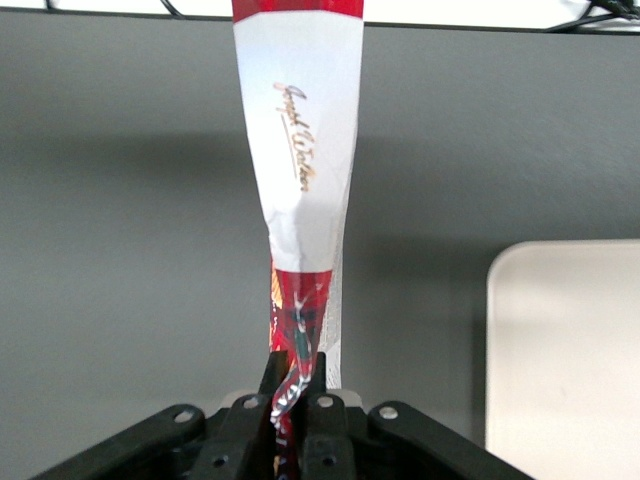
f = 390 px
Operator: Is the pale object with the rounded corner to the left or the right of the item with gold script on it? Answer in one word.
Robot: Right
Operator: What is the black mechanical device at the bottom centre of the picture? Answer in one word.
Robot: Gripper
Operator: Estimate the true distance between the point near x=301, y=149 and the surface at x=601, y=105.
Robot: 31.5cm
Operator: At what distance from the camera does the point near x=301, y=149 appear?
Robot: 10.6cm
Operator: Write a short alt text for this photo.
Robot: A black gripper holds a red and white package with gold script above a grey surface.
Operator: How far is the surface at x=601, y=105 from me, looking through this camera?
Robot: 30.7cm
Operator: In this picture, how far from the camera is the surface at x=340, y=381?
Robot: 31.7cm
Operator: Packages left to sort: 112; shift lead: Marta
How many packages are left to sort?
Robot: There are 112 packages left to sort.
